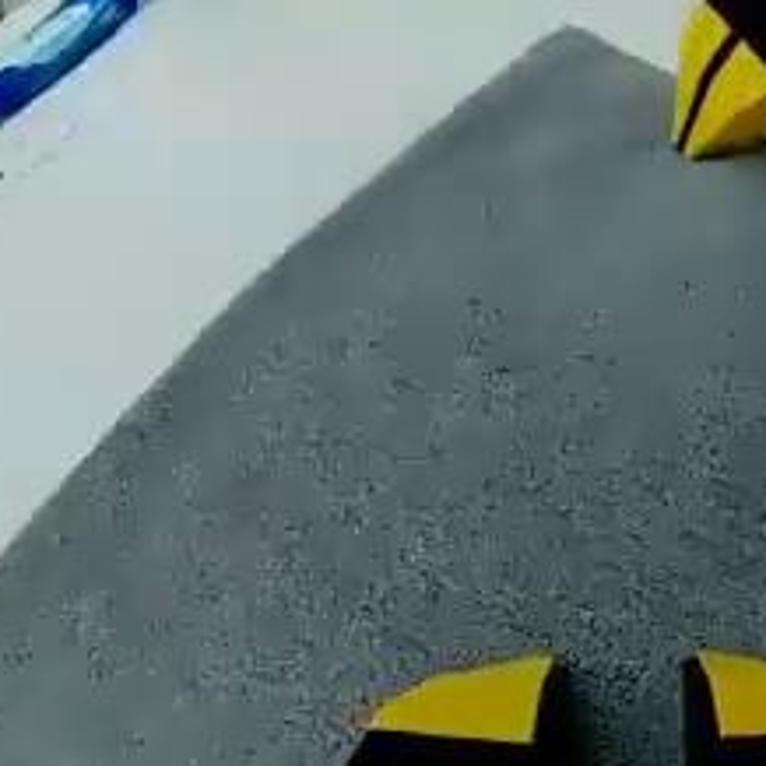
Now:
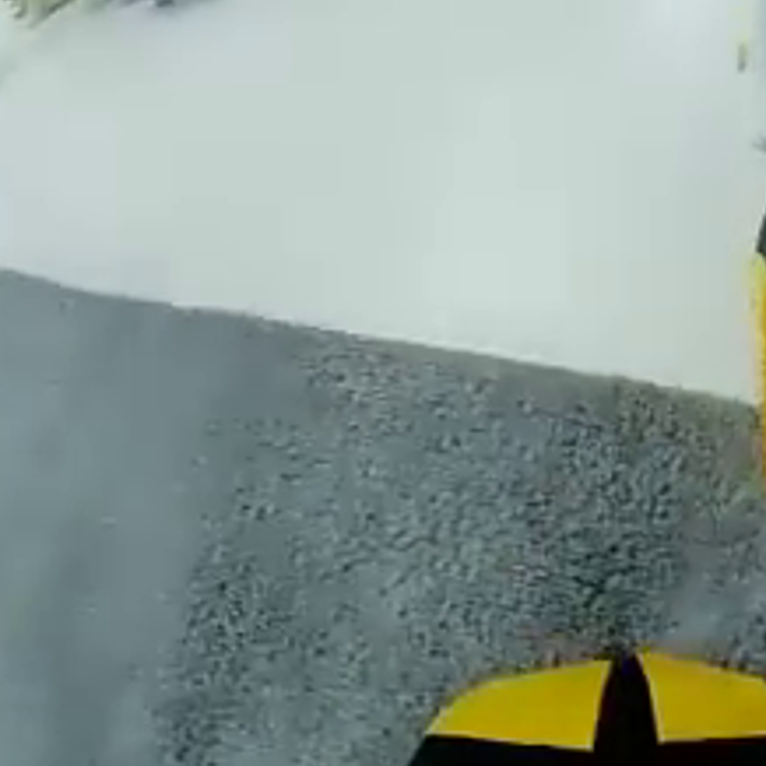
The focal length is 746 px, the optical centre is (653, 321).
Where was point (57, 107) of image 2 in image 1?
out of view
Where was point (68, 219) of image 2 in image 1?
[440, 82]
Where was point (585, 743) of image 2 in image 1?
on the gripper
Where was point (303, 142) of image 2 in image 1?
hidden
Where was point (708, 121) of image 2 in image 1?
out of view
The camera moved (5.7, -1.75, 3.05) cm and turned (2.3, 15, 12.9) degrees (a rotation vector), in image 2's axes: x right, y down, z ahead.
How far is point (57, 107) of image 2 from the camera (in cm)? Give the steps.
Same point in image 1: out of view, so can't triangulate
Depth by eye ≈ 31.8 cm
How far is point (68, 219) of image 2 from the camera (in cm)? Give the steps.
Same point in image 1: (440, 82)
Lens distortion: too large to triangulate
Depth by eye ≈ 23.4 cm
